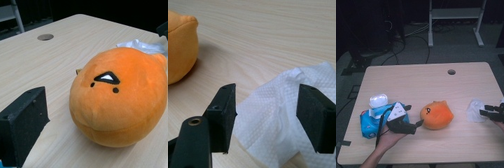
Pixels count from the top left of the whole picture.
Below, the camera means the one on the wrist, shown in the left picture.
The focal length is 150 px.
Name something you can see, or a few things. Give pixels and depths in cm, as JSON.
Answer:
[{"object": "orange plush", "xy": [119, 96], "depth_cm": 14.7}]

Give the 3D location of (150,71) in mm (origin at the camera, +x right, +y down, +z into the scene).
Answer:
(77, -14, 172)

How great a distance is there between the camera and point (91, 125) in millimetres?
155

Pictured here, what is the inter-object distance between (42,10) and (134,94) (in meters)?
2.541

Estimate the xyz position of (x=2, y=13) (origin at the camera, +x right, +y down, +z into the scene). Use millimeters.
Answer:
(-934, -810, 1815)

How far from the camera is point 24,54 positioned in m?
0.403

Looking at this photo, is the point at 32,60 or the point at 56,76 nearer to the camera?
the point at 56,76

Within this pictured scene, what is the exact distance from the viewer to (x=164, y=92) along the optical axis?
16.8 cm

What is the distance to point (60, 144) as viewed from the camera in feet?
0.702

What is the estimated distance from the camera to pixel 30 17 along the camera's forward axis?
2.243 meters

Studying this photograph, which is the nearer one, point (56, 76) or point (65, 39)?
point (56, 76)

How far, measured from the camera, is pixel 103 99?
0.485 feet

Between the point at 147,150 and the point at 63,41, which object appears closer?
the point at 147,150

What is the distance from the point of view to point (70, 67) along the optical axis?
0.352 meters

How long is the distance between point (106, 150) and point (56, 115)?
0.322 ft

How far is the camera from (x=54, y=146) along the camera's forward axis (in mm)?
213

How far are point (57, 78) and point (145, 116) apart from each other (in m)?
0.214
